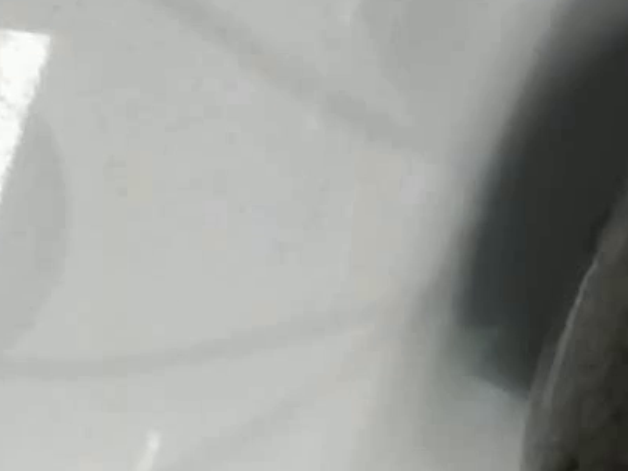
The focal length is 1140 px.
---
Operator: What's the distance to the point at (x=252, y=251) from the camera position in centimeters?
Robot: 28.4 cm
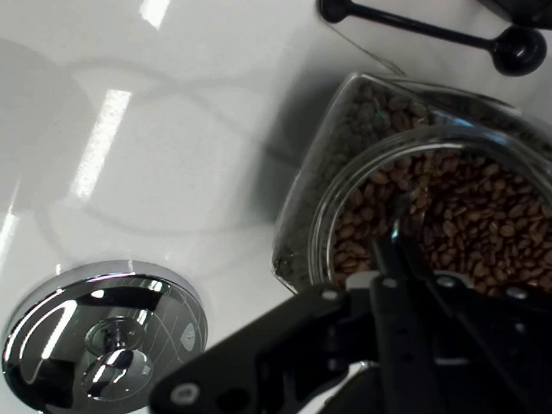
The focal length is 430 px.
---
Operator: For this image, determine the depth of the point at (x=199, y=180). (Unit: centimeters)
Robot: 29.4 cm
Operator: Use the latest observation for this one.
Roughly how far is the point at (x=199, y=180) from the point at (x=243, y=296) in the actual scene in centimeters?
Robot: 11.1 cm
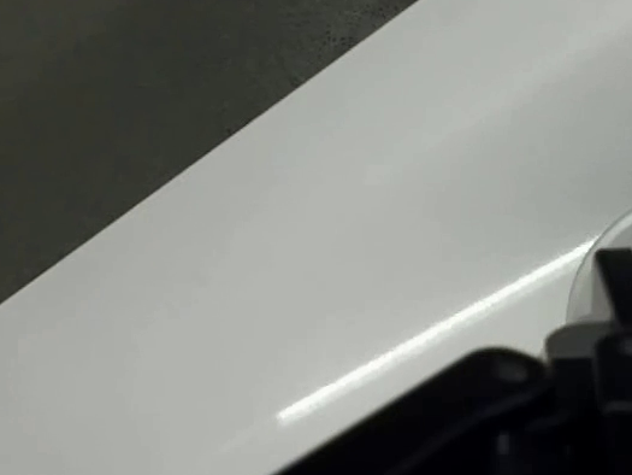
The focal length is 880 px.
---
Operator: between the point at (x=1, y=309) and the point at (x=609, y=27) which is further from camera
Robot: the point at (x=1, y=309)
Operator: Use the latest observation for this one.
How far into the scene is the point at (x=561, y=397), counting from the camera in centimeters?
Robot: 12.1 cm
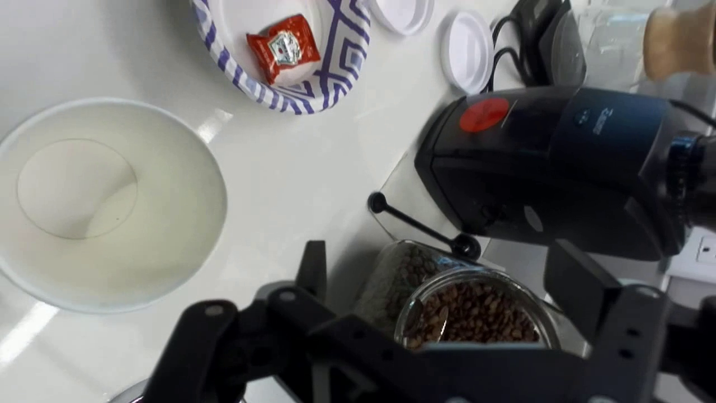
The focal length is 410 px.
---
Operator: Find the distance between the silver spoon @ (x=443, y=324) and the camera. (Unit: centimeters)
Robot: 36.6 cm
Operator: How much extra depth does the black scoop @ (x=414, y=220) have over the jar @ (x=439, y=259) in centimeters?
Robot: 11.7 cm
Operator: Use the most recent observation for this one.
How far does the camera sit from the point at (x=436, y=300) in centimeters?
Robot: 34.1 cm
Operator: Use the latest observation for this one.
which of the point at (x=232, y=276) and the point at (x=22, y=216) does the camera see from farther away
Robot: the point at (x=232, y=276)
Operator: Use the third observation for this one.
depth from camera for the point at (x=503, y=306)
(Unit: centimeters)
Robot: 38.9 cm
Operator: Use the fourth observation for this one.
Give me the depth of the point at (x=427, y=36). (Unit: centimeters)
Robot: 44.6 cm
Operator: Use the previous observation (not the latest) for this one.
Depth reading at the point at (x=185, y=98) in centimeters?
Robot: 157.0 cm
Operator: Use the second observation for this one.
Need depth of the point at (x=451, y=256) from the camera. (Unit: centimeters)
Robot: 27.0 cm
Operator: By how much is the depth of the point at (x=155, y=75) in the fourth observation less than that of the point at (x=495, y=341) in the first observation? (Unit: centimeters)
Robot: 4.3 cm
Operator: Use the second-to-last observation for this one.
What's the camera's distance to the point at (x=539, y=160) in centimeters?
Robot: 36.5 cm
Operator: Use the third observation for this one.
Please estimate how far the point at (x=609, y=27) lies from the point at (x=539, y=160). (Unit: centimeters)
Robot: 6.3 cm
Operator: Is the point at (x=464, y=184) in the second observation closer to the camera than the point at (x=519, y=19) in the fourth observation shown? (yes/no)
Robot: yes
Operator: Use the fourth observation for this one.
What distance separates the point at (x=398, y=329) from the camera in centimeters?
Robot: 29.8 cm
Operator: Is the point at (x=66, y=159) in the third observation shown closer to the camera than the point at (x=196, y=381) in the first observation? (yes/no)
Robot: no
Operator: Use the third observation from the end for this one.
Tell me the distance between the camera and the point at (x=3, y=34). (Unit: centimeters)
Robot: 22.5 cm
